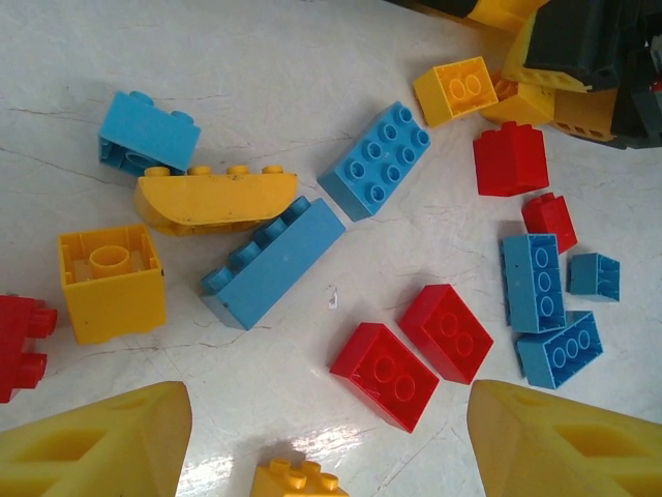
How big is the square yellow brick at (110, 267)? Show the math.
Physical size ≈ 4.1 cm
Endpoints: (105, 229), (119, 335)
Size in the image = √((119 - 105)² + (335 - 229)²) = 107 px
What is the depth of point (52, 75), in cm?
16.2
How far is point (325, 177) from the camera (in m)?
0.209
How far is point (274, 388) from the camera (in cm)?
19.3
